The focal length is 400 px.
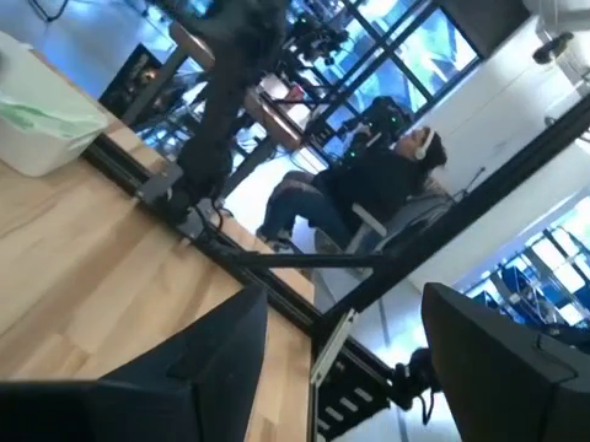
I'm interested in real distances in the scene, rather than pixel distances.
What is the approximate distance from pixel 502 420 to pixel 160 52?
2728mm

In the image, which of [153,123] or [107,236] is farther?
[153,123]

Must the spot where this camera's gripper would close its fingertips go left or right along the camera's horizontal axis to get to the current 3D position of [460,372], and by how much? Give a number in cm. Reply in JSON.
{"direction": "right", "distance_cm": 1.9}

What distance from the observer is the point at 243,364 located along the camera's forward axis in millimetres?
80

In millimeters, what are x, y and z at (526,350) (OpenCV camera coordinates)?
(40, 22, 66)

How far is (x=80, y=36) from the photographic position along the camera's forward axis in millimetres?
3038

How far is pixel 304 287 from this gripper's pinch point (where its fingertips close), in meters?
0.787

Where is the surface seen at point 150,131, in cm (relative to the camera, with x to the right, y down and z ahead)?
(-87.7, -54.4, 247.9)

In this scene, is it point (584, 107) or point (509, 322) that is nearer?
point (509, 322)

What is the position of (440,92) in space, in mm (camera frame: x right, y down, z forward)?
(1600, -1407, 4281)

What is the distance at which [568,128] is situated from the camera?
0.575 meters

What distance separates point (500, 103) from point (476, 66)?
1.557 ft

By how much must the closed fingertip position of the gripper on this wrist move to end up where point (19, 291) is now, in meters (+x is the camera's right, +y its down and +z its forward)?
(-0.308, 0.055, 0.325)

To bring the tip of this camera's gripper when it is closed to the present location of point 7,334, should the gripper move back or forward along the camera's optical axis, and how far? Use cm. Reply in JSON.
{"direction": "forward", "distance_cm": 28.8}

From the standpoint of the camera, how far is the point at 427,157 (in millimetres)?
2274

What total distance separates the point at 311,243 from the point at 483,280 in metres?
2.925

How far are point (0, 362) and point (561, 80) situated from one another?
16.172 ft

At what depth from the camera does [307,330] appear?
0.775m

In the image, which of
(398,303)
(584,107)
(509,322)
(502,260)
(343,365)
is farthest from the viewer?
(502,260)

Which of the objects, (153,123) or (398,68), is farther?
(398,68)

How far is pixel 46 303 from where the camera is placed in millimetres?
447

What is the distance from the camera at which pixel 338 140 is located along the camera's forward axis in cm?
266.0

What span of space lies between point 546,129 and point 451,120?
405.7 centimetres

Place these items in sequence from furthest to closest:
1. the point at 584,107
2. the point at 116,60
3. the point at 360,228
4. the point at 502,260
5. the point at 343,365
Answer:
1. the point at 502,260
2. the point at 116,60
3. the point at 360,228
4. the point at 343,365
5. the point at 584,107

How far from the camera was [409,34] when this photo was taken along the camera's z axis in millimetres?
4225

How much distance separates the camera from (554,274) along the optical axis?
14.487 ft

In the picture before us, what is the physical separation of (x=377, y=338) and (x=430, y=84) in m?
2.828
